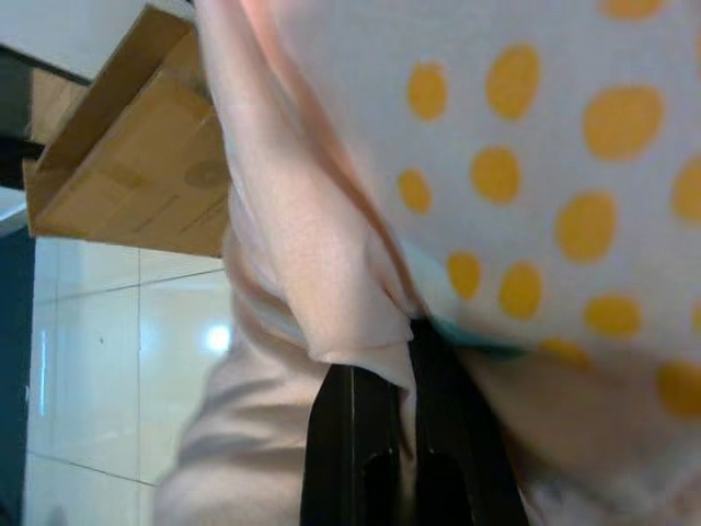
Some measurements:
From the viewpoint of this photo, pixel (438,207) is 7cm away.
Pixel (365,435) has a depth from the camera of 7cm.
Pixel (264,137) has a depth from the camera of 8cm.
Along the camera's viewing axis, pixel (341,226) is 8cm out.
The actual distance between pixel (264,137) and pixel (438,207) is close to 3cm.
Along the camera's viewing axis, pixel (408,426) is 7cm out.
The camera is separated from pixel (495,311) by 7cm.
